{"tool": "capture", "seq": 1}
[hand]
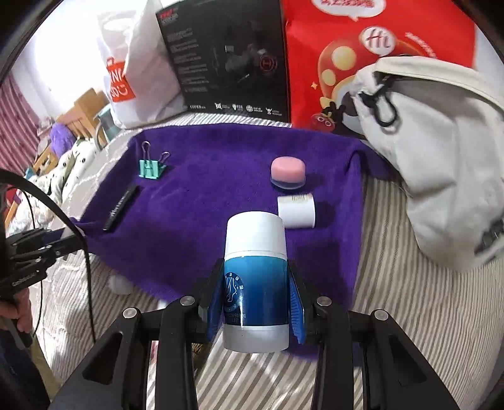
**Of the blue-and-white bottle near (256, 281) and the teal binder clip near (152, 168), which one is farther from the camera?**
The teal binder clip.

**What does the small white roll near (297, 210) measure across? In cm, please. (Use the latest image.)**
3.2 cm.

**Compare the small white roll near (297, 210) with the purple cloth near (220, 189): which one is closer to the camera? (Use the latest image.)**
The small white roll.

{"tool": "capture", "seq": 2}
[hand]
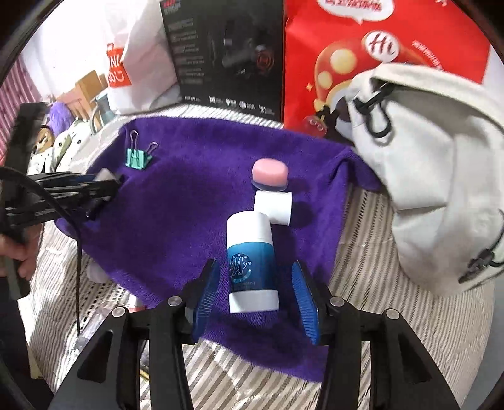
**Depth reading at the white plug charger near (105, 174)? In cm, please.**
18.1 cm.

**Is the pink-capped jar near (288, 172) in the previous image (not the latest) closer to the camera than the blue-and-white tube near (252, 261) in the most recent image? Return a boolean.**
False

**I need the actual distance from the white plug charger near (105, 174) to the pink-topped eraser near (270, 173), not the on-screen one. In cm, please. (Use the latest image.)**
19.9 cm.

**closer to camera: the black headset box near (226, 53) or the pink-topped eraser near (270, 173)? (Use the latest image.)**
The pink-topped eraser.

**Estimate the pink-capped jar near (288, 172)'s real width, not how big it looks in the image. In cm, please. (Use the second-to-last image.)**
3.4 cm.

